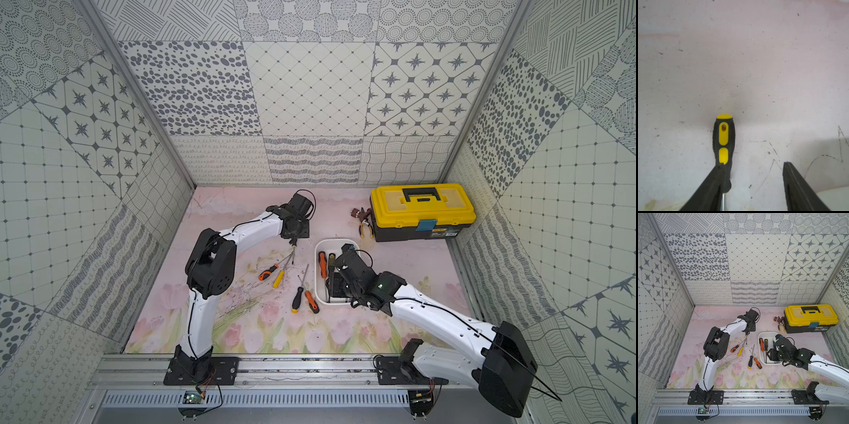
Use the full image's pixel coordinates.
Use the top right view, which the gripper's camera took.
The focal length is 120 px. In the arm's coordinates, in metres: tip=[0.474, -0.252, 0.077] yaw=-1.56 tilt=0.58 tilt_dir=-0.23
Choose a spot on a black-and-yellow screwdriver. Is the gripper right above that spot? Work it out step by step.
Black-and-yellow screwdriver: pixel (723, 134)
Spot straight below the gripper: (747, 149)
Offset right in the picture ≈ -0.027 m
Offset up in the picture ≈ 0.021 m
Picture right, in the arm's axes = (cos(yaw), sin(yaw)) = (cos(-1.56), sin(-1.56)) = (0.011, -1.000)
Picture up, in the arm's axes = (-sin(yaw), cos(yaw)) = (1.000, 0.011)
Move = offset right × picture right + offset up × picture up = -0.027 × (0.011, -1.000) + 0.021 × (1.000, 0.011) = (0.021, 0.027) m
New position = tip + move = (0.474, -0.252) + (0.021, 0.027) = (0.495, -0.225) m
Distance to move = √(0.021² + 0.027²) = 0.034 m
Lined up (within 0.02 m)? 0.034 ≥ 0.02, so no
